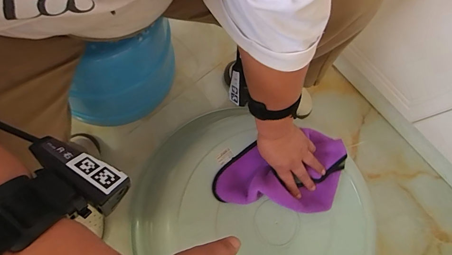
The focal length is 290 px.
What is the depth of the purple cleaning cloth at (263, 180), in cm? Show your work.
Opposite edges: (218, 170), (337, 187)
True size ≈ 21.7 cm
Size in the image = √((337 − 218)² + (187 − 170)²) = 120 px
Depth = focal length × true size / size in the image = 290 × 21.7 / 120 = 52.4 cm
